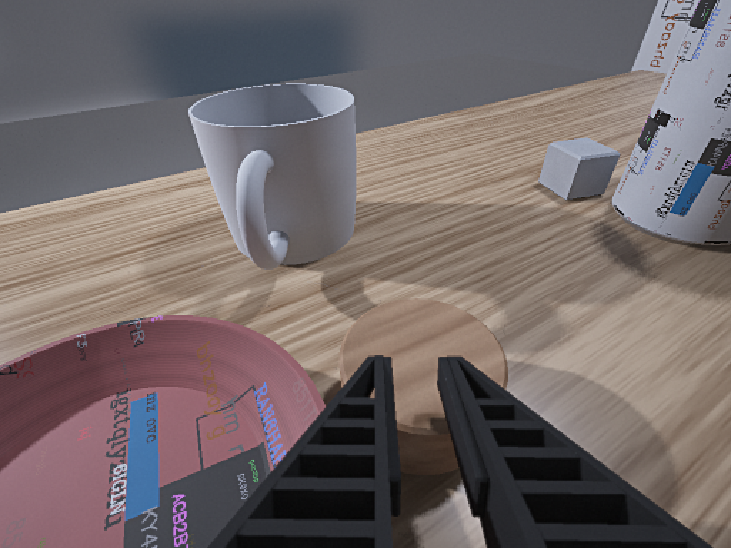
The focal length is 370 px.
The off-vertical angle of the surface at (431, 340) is 90°.
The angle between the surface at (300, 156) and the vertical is 1°.
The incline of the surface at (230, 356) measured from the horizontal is 37°.
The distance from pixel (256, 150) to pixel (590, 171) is 19.8 cm.
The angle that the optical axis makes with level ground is 39°.
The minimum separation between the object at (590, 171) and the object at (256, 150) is 13.3 cm.
